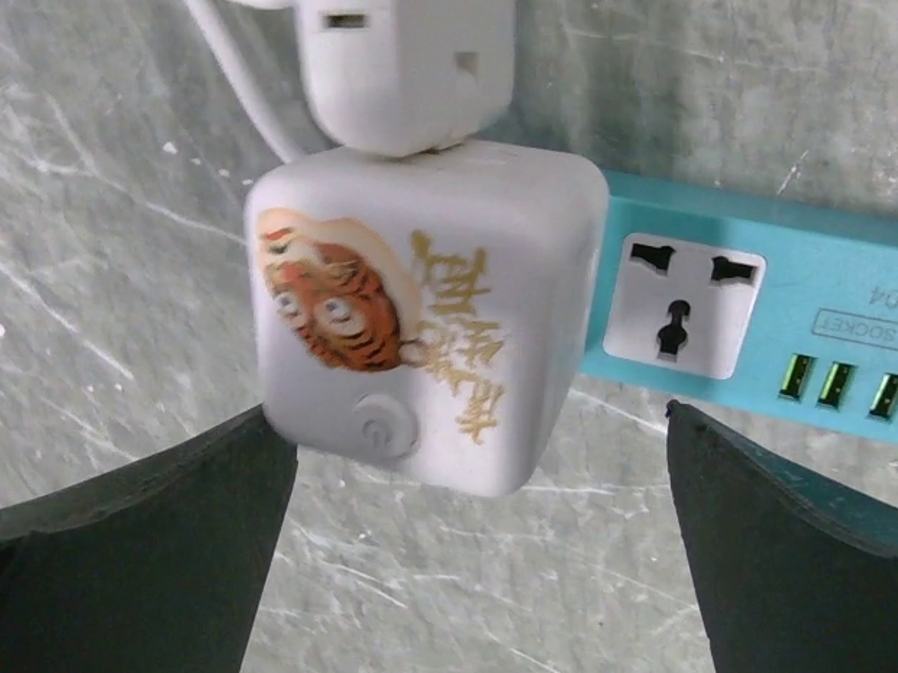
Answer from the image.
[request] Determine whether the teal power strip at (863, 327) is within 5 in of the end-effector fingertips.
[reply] Yes
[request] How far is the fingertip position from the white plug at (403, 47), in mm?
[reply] 83 mm
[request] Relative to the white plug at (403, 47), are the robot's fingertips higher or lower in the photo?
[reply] Lower
